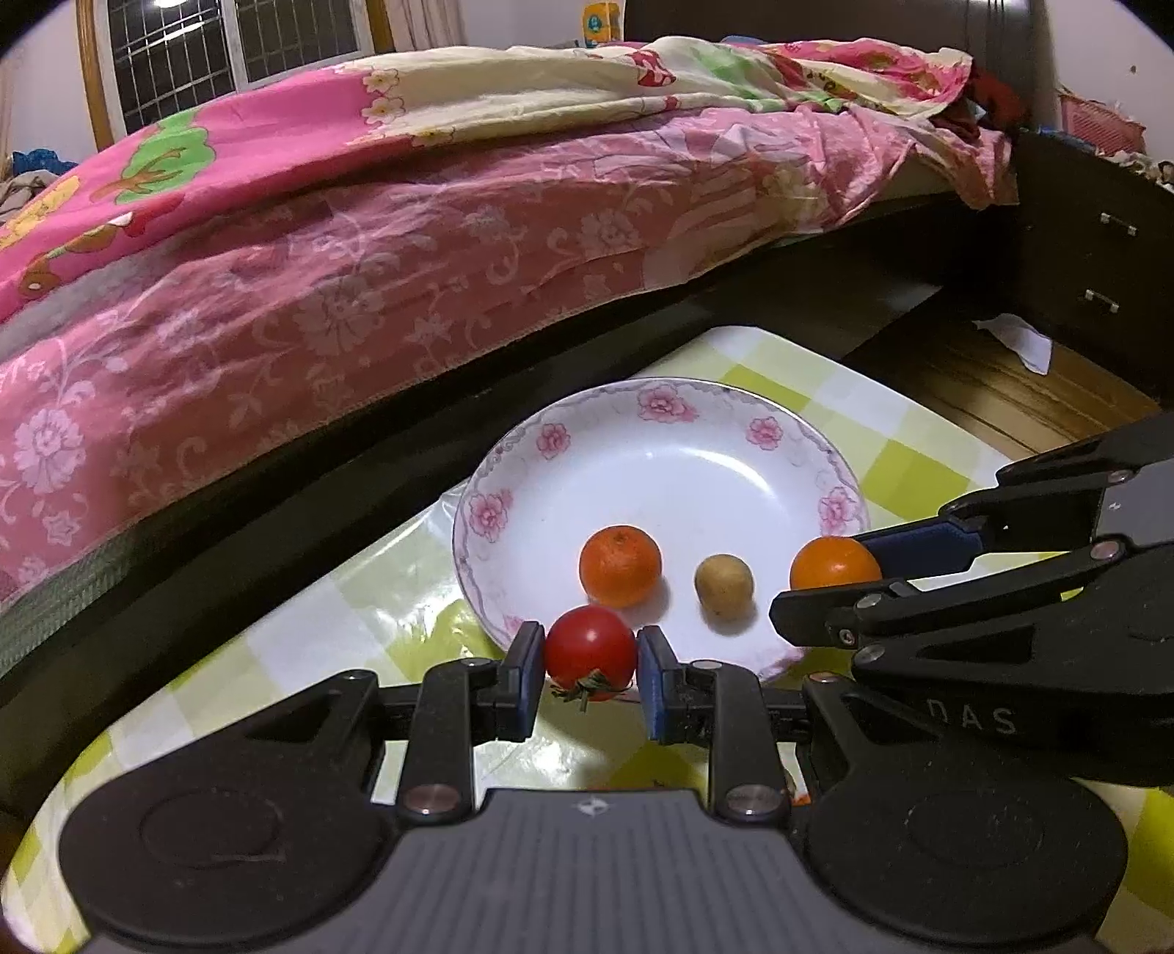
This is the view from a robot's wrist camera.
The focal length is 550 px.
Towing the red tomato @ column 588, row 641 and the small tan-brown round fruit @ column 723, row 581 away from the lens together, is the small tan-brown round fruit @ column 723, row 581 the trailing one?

no

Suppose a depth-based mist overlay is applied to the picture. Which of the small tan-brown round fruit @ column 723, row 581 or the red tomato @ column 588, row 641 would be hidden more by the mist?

the small tan-brown round fruit

